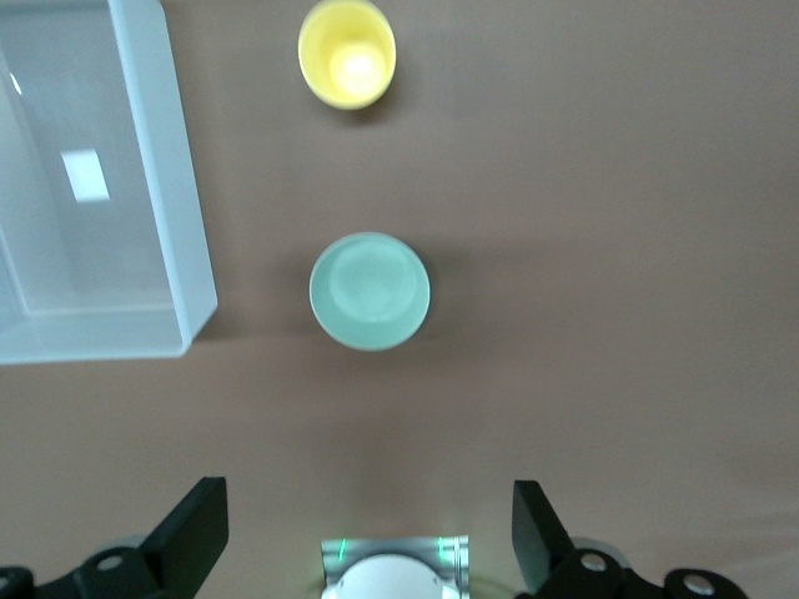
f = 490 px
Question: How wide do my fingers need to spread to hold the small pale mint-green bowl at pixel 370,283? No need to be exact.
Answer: 12 cm

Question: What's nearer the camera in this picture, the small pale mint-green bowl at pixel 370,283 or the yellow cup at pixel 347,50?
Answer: The closer one is the yellow cup.

